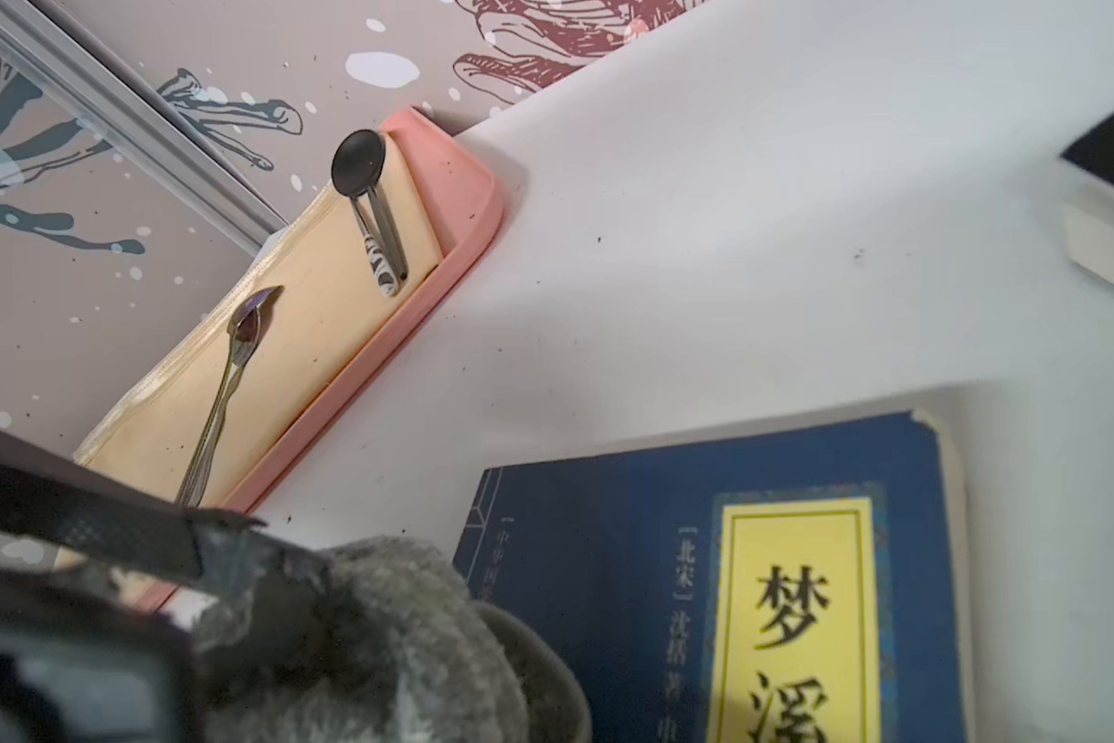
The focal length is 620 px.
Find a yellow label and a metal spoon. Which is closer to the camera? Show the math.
Yellow label: at (781, 707), depth ~ 9.4 cm
Metal spoon: at (251, 319), depth ~ 41.2 cm
Depths: 9.4 < 41.2
Answer: yellow label
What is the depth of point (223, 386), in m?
0.394
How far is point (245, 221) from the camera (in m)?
0.604
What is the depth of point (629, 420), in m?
0.163
